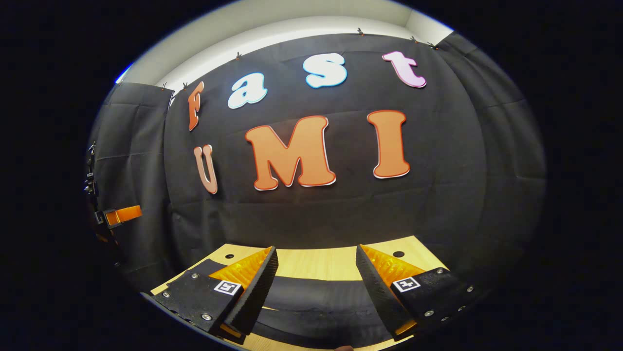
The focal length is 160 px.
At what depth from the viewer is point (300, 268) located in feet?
1.854

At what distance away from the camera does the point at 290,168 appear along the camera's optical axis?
0.630m

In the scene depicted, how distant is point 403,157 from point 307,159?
0.403 metres

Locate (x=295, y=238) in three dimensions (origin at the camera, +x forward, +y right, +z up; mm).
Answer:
(723, -86, -333)

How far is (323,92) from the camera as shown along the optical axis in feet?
1.817

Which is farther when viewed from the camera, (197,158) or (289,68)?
(197,158)

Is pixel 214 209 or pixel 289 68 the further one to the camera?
pixel 214 209

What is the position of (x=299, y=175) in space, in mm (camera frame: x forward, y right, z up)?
(637, -55, 18)

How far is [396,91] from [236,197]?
3.089 ft

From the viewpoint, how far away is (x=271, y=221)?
71.0 cm

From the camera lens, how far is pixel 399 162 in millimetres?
577

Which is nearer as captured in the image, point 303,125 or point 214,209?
point 303,125

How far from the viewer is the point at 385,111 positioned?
0.536 metres

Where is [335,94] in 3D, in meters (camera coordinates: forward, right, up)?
(0.550, 0.093, 0.395)

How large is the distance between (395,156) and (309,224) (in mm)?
506

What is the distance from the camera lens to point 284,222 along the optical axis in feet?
2.305

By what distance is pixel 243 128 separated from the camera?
62.7cm

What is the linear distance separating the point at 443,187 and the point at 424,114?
16.28 inches

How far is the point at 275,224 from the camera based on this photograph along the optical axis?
711mm

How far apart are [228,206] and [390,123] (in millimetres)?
890

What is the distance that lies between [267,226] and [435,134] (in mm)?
958
